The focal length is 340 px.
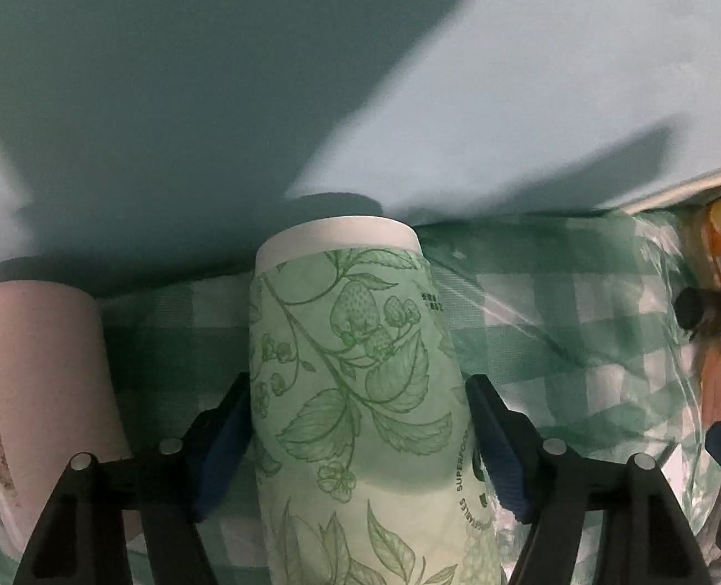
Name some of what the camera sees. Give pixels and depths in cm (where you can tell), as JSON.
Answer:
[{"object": "green paper cup", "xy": [357, 412], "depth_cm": 8.0}, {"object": "pale pink cup", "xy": [36, 385]}, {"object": "checked tablecloth", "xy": [556, 334], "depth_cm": 17.1}]

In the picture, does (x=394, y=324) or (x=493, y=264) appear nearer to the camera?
(x=394, y=324)

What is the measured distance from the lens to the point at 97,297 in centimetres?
13.5

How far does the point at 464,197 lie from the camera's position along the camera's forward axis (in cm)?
13.4

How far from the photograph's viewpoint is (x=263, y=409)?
86 millimetres

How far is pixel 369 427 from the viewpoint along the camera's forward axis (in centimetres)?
7.9

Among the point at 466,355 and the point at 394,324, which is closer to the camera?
the point at 394,324

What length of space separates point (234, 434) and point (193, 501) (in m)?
0.030

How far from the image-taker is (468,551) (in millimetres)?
68

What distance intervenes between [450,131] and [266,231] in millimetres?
79

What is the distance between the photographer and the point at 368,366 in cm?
8.5

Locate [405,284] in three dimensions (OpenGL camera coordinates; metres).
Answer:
(0.013, 0.002, -0.099)

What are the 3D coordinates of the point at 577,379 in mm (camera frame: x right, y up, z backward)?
(130, -53, -169)

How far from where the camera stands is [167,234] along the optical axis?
107mm

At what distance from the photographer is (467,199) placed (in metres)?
0.138

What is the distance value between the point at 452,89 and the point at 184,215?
0.285 feet

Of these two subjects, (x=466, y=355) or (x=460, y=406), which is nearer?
(x=460, y=406)

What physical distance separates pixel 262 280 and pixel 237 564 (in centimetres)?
14.9
